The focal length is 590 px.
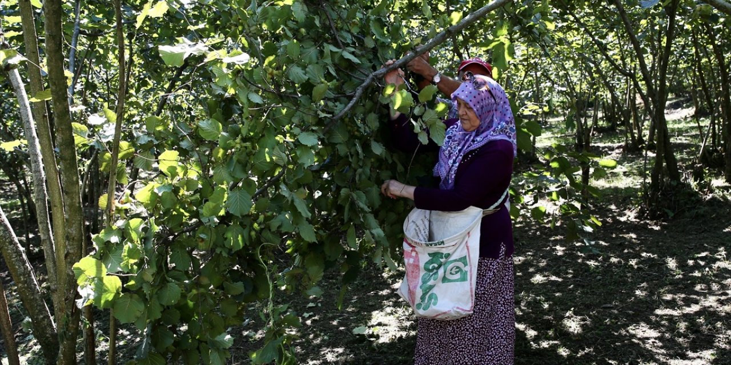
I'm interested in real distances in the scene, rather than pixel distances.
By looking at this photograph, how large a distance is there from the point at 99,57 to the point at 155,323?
111 inches

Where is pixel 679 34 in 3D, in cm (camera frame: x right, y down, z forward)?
(343, -162, 648)

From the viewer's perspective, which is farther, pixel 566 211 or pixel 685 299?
pixel 685 299

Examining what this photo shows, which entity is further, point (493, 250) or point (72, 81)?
point (72, 81)

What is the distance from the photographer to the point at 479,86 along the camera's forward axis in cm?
229

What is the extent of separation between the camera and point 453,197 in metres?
2.28

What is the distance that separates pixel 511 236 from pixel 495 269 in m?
0.17

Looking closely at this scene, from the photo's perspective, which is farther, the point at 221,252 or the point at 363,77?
the point at 363,77

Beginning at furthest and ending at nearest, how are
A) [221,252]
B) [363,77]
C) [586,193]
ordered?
1. [586,193]
2. [363,77]
3. [221,252]

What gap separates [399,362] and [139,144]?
2372 millimetres

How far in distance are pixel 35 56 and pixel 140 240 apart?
79 cm

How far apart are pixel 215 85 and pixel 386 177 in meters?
0.81

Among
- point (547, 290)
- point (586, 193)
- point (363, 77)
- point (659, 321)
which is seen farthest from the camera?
point (586, 193)

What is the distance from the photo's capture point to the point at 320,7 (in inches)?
85.9

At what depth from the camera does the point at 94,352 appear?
2.13 metres

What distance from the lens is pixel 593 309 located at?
4.19 m

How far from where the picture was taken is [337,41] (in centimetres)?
220

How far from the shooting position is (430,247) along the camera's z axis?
2369 mm

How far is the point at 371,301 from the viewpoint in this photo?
486 centimetres

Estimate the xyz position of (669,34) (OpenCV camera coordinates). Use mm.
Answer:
(2851, -1389, 5547)

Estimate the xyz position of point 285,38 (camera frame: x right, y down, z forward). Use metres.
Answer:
(-0.29, -0.53, 2.17)

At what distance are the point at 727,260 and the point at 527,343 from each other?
242 centimetres

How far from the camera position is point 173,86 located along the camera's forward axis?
13.8 feet
